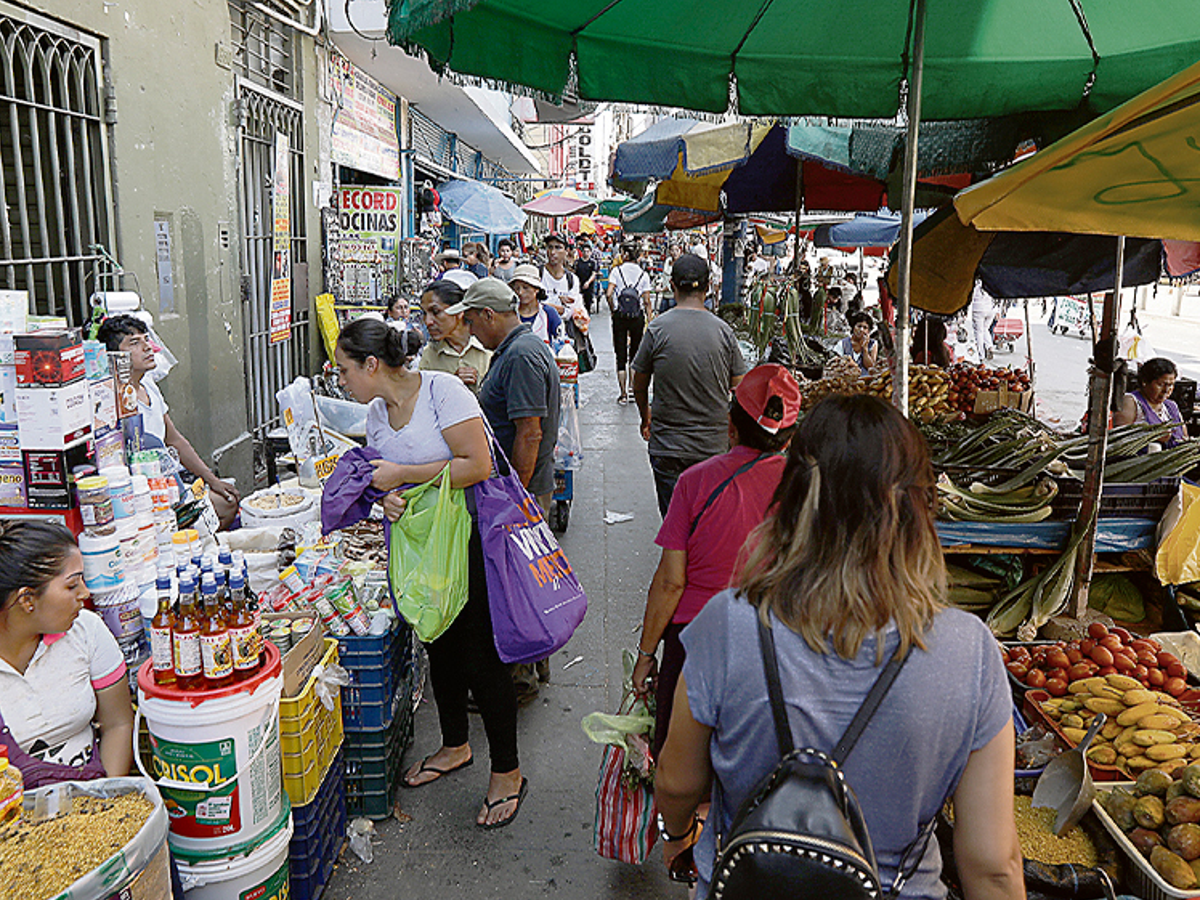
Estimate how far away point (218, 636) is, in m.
2.633
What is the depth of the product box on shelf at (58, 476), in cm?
305.9
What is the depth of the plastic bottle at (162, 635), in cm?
267.4
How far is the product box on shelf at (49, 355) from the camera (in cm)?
293.8
